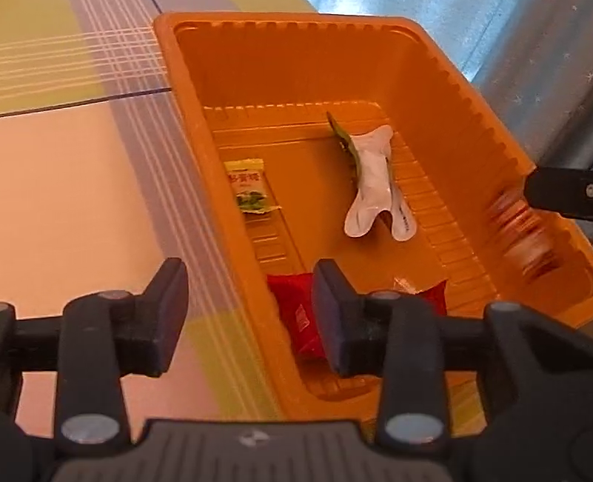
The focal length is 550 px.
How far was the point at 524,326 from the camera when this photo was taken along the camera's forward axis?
0.092 metres

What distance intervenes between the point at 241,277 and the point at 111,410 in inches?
6.58

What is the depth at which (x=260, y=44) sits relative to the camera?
1.192ft

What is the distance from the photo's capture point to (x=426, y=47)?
39.8cm

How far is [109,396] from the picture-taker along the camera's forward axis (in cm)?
7.1

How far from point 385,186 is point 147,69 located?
0.194 m

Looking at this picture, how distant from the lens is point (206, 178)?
0.853 ft

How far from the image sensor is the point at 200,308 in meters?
0.292

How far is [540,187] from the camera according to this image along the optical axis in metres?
0.216

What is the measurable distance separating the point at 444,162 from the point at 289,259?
0.473 feet

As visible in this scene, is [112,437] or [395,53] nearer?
[112,437]

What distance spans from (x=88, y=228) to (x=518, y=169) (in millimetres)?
268

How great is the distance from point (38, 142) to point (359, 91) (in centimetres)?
24.6

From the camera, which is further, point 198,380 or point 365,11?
point 365,11

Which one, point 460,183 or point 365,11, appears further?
point 365,11

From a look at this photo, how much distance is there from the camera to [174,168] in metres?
0.342

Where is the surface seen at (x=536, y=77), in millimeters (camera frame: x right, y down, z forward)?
(548, -345, 1128)

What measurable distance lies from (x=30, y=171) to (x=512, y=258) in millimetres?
309

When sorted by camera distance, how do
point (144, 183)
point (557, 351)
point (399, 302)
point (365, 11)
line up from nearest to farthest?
1. point (557, 351)
2. point (399, 302)
3. point (144, 183)
4. point (365, 11)

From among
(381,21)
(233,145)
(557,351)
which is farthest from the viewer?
(381,21)

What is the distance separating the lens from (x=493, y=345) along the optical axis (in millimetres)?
91

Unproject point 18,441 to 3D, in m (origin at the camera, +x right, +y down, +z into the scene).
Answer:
(-0.032, 0.026, 0.058)

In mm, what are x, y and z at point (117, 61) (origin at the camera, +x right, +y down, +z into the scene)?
(-134, -131, 382)
